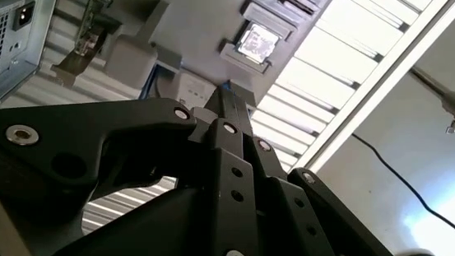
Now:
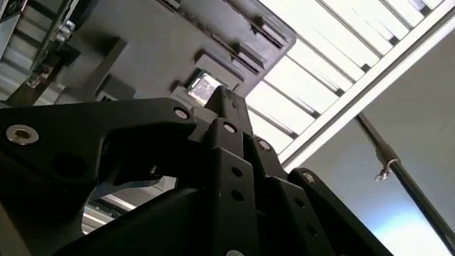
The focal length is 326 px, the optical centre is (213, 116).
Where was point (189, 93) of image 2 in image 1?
[239, 49]
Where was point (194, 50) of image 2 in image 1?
[240, 0]
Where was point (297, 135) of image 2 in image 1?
[359, 85]
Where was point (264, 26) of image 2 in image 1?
out of view
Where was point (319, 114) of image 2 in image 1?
[382, 57]
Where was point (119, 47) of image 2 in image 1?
[160, 10]
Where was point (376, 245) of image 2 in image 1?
on the gripper
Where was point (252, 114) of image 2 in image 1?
[307, 67]
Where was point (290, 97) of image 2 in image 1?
[348, 41]
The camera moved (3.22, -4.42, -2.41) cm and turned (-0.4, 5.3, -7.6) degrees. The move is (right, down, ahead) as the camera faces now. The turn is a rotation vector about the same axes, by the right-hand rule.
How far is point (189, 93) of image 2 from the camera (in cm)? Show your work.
Same point in image 1: (239, 49)
Lens distortion: small
With the camera's turn undone = (239, 49) rotated by (0.4, -5.3, 7.6) degrees = (218, 49)
Shift in y = 49 - 93 = -44 px
Pixels from centre = 49 - 116 = -67 px
Depth = (focal length × move down - pixels from centre × move ahead) / shift = (326 × (-4.42) - (-67) × (-2.41)) / (-44) = (-1440.92 - 161.47) / (-44) = -1602.39 / (-44) = 36.4 cm
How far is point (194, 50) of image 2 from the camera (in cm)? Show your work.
Same point in image 1: (240, 0)
Lens distortion: small
With the camera's turn undone = (240, 0) rotated by (0.4, -5.3, 7.6) degrees = (225, 1)
Shift in y = 1 - 50 = -49 px
Pixels from centre = 1 - 116 = -115 px
Depth = (focal length × move down - pixels from centre × move ahead) / shift = (326 × (-4.42) - (-115) × (-2.41)) / (-49) = (-1440.92 - 277.15) / (-49) = -1718.07 / (-49) = 35.1 cm
